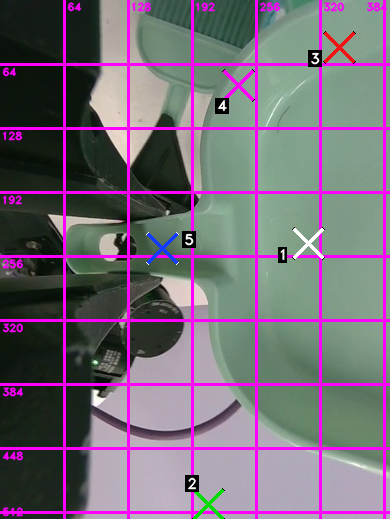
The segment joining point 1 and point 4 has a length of 64mm.
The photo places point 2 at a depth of 672mm.
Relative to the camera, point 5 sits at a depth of 128mm.
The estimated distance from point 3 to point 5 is 94mm.
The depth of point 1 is 127mm.
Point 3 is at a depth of 106mm.
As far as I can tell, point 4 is 110mm from the camera.
